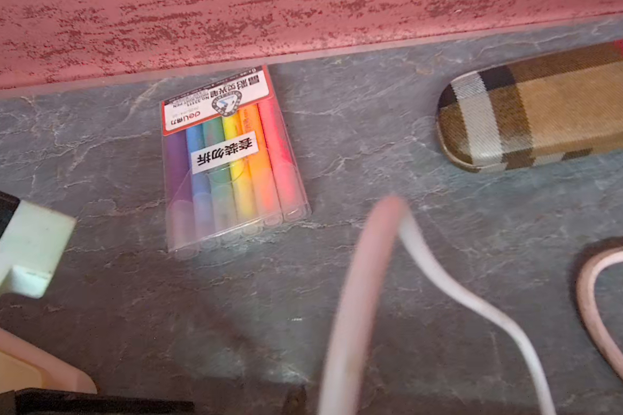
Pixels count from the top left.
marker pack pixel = (232, 159)
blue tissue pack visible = No.
